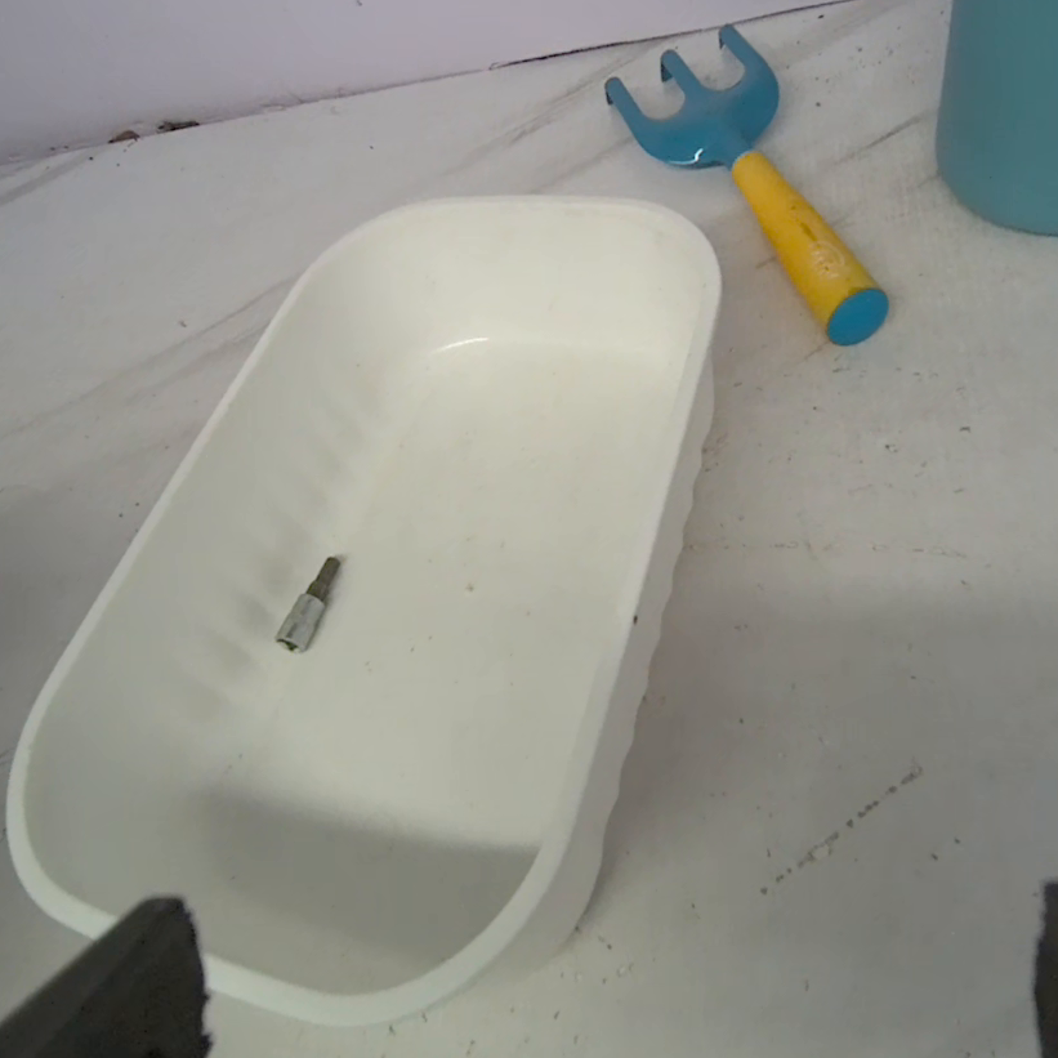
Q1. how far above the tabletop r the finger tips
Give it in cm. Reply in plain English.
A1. To bring its tips level with the tabletop, the hand must descend 15 centimeters.

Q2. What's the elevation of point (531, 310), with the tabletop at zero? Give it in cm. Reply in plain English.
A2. Measured up from the tabletop, point (531, 310) is at 2 centimeters.

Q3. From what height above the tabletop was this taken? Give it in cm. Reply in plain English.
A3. The camera is 26 centimeters above the tabletop.

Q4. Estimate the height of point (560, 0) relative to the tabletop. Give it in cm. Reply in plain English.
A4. Measured up from the tabletop, point (560, 0) is at 3 centimeters.

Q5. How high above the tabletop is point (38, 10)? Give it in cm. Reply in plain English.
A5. Relative to the tabletop, the height of point (38, 10) is 8 centimeters.

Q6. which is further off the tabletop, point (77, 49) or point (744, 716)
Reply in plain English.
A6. The one that's higher is point (77, 49).

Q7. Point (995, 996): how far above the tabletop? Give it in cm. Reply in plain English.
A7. Point (995, 996) is 0 centimeters above the tabletop.

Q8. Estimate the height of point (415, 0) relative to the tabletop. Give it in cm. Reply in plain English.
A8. Relative to the tabletop, the height of point (415, 0) is 5 centimeters.

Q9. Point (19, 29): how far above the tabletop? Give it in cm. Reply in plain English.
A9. Measured up from the tabletop, point (19, 29) is at 7 centimeters.

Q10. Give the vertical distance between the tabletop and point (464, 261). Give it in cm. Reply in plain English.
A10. Relative to the tabletop, the height of point (464, 261) is 4 centimeters.

